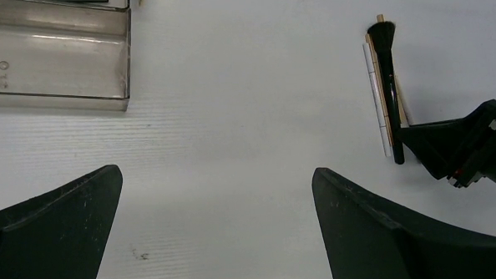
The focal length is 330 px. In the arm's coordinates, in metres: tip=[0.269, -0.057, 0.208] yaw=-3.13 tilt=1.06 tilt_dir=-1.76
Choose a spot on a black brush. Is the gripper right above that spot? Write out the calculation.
Black brush: pixel (381, 33)
Spot straight below the gripper: (159, 178)
Offset right in the image: about 0.278 m
Offset up in the image: about 0.193 m
Image right, in the arm's axes = (cos(yaw), sin(yaw)) = (cos(-3.13), sin(-3.13)) = (-1.000, -0.012)
Image up, in the arm's axes = (-sin(yaw), cos(yaw)) = (0.012, -1.000)
Move = offset right * image right + offset up * image up = 0.278 * (-1.000, -0.012) + 0.193 * (0.012, -1.000) = (-0.276, -0.196) m
Target = tip + move = (0.269, -0.057) + (-0.276, -0.196) = (-0.007, -0.253) m
Distance to move = sqrt((-0.276)^2 + (-0.196)^2) = 0.339 m
Lined up (within 0.02 m)? 0.339 >= 0.02, so no
